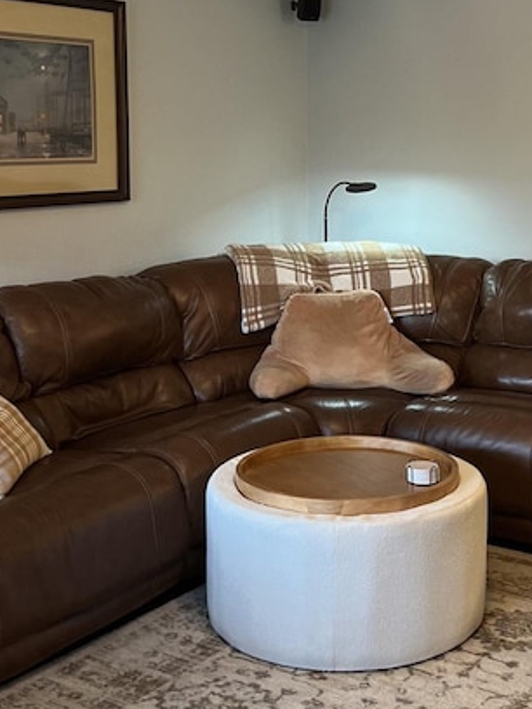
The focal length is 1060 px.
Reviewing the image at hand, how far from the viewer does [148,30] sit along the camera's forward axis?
4.54 metres

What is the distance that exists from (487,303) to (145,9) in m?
1.95

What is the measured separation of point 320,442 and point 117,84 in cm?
185

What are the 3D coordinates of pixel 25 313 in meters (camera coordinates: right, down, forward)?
(-0.83, -0.15, 3.80)

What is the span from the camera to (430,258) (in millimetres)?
4772

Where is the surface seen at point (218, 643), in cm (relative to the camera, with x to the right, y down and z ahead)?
(-13, 82, 318)

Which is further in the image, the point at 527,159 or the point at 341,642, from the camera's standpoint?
the point at 527,159

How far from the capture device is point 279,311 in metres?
4.51

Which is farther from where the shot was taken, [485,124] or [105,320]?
[485,124]

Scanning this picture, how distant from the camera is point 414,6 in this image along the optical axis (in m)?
4.95

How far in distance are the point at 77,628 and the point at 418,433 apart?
1434 mm

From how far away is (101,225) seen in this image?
14.7 feet

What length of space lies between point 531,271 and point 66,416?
2015 millimetres

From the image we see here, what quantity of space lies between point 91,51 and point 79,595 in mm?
2245

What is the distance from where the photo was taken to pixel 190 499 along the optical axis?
3409mm

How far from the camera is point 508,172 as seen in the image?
4807mm

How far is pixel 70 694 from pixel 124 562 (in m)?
0.40

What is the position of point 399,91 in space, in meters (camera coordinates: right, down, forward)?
(0.65, -1.29, 5.08)

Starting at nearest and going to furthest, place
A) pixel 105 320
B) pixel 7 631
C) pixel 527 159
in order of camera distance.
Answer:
pixel 7 631, pixel 105 320, pixel 527 159

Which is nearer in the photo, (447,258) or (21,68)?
(21,68)

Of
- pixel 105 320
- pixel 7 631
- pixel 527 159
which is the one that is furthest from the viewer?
pixel 527 159

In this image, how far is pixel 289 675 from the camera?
2983mm

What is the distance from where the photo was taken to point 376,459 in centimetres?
336
